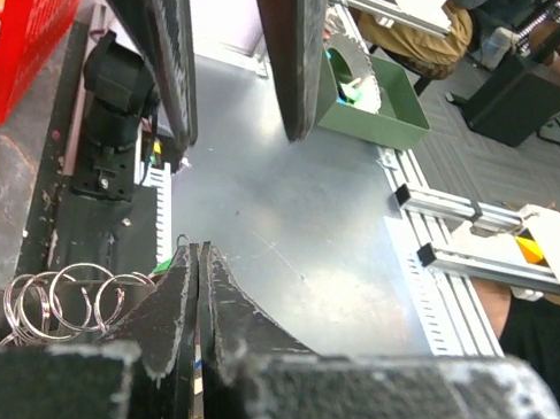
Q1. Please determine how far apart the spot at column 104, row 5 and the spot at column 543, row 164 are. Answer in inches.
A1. Roughly 124.6 in.

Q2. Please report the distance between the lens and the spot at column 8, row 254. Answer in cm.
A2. Roughly 44.7 cm.

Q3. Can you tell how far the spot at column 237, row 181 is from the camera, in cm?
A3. Roughly 66.9 cm.

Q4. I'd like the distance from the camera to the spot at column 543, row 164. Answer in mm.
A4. Roughly 3301 mm.

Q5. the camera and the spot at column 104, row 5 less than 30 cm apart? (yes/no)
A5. No.

